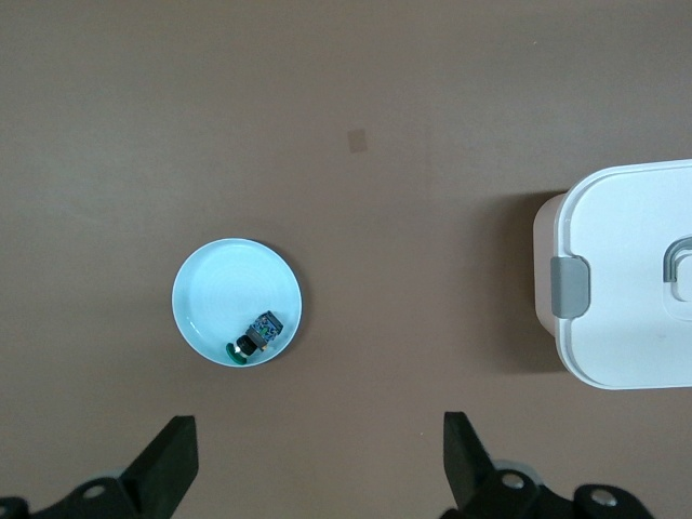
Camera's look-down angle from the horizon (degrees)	83
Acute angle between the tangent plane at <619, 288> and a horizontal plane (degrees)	1
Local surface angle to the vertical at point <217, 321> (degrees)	89
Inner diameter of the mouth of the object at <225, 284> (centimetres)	17.4
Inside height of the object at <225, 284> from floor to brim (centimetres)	1.5
